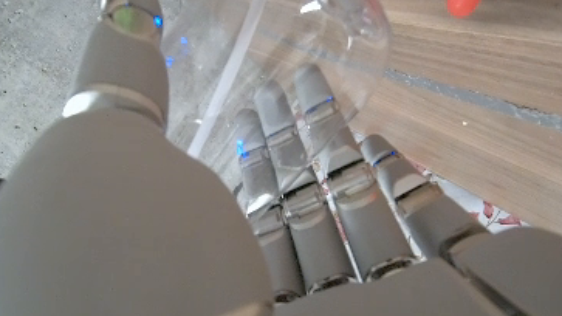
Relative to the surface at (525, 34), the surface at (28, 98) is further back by 442 mm.
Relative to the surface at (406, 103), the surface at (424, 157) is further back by 121 mm.
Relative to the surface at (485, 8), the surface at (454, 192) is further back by 335 mm.
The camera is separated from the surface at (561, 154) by 267 mm.
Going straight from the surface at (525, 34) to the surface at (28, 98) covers 753 mm.
